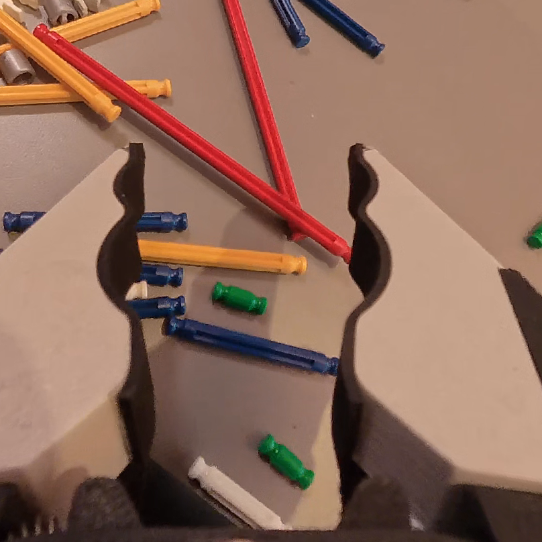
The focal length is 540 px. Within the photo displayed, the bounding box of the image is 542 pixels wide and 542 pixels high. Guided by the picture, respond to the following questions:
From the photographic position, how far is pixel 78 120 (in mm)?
175

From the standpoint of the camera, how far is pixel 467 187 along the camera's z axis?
214 millimetres

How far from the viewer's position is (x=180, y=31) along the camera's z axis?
0.637ft

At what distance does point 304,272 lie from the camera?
18.6 centimetres

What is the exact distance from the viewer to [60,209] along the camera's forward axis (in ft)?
0.335

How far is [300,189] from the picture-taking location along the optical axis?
193 millimetres

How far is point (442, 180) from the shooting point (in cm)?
21.1

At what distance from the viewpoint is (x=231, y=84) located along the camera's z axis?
0.195 metres

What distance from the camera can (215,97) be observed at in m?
0.192
